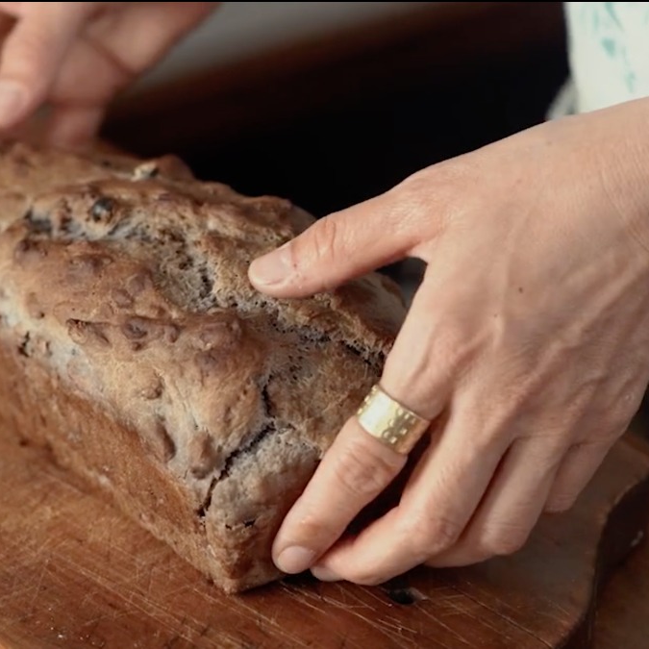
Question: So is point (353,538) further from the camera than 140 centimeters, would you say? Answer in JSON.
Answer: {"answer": false}

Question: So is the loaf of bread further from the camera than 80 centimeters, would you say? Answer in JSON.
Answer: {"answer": false}

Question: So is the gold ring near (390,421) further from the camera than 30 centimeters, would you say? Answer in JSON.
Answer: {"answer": true}

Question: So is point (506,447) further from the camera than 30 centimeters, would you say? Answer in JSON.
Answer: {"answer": true}

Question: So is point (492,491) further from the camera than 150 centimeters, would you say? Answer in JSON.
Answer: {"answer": false}

